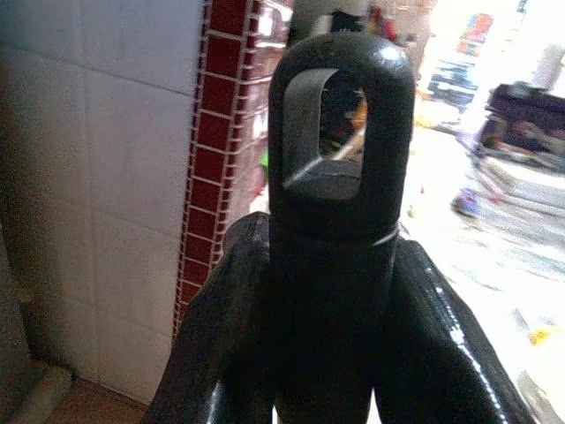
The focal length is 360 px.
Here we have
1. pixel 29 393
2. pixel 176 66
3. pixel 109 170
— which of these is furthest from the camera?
pixel 29 393

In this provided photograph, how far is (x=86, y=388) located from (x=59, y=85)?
2.281ft

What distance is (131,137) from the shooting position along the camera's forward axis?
0.53m

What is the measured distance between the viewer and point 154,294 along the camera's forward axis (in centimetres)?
65.1

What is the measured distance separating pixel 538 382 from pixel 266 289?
1312mm

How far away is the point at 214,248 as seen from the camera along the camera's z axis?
0.56 metres

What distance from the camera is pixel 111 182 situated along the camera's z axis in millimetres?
575

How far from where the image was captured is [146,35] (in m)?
0.46

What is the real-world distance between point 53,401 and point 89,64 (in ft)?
2.37

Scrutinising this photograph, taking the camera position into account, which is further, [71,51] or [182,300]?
[182,300]

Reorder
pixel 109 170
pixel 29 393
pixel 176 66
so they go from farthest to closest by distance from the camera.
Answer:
pixel 29 393 → pixel 109 170 → pixel 176 66

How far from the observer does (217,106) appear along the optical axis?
0.47m

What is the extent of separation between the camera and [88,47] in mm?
487

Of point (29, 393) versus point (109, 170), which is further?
point (29, 393)

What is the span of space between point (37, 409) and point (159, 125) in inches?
26.99

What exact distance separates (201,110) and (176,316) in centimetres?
38.4

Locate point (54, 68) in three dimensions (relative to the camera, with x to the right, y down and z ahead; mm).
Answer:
(-327, -199, 516)

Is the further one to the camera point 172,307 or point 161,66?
point 172,307

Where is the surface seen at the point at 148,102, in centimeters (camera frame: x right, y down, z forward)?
(-18.6, -14.6, 49.7)

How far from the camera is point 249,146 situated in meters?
0.52

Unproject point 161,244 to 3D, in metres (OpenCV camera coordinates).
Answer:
(-0.199, 0.060, 0.591)

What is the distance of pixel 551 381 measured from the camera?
1.05 m

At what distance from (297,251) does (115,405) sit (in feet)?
3.18
